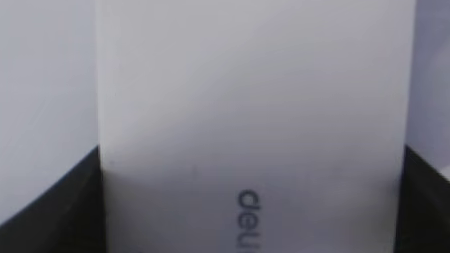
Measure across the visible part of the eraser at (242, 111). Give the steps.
Physical size ≈ 6.0 cm
Edge pixels: (98, 111), (406, 111)
Size in pixels = 406 − 98 = 308 px
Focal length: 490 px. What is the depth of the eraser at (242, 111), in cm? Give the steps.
Depth = focal length × physical size / size in pixels = 490 × 6.0 / 308 = 9.5 cm
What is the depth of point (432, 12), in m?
0.128
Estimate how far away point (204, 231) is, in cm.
10.1
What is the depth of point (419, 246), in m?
0.091
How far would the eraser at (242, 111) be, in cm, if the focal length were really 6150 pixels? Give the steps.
Depth = focal length × physical size / size in pixels = 6150 × 6.0 / 308 = 119.8 cm
